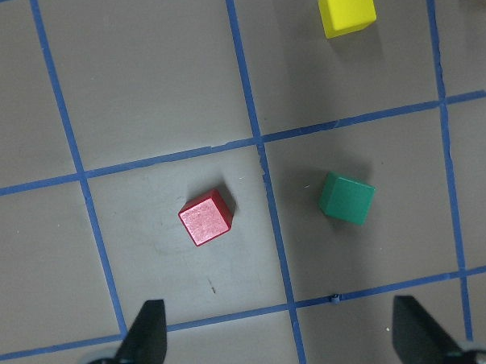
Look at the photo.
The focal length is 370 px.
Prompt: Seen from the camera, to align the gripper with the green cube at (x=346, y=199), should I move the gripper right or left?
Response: Right

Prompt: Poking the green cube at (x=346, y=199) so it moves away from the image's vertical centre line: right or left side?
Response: Left

